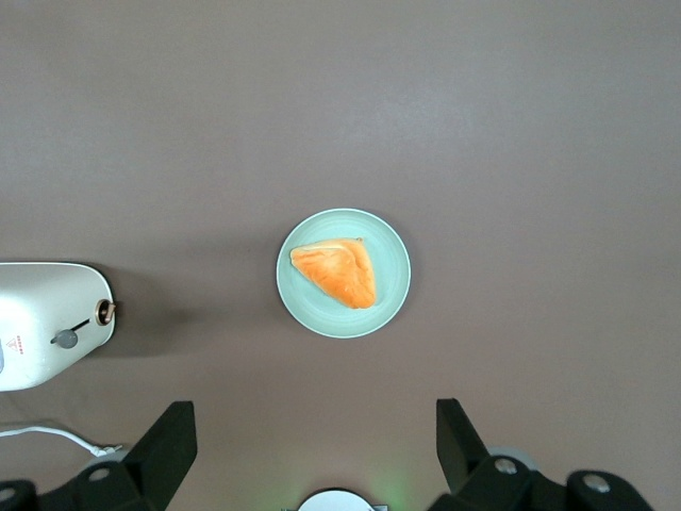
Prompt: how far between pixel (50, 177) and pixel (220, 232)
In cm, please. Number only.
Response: 26.3

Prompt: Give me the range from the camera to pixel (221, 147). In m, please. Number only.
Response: 0.598

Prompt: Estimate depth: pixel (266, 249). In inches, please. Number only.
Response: 24.8

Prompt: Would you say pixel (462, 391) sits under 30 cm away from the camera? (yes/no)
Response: No

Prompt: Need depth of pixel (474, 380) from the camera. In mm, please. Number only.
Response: 676

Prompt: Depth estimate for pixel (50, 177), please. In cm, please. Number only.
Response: 60.4

